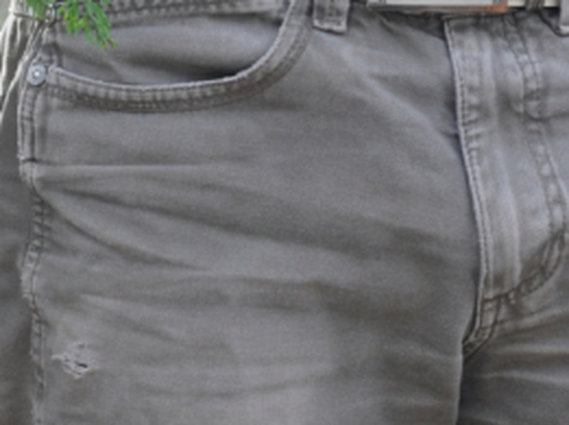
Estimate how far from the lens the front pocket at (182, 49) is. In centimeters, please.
around 91.8 centimetres
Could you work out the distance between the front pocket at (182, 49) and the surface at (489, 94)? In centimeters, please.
around 14.8 centimetres
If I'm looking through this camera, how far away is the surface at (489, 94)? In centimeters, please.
around 92.4 centimetres
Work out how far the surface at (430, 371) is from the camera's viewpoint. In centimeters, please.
around 95.7 centimetres
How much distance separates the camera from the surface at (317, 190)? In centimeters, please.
around 92.5 centimetres
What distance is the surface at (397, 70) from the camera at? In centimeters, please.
around 92.4 centimetres
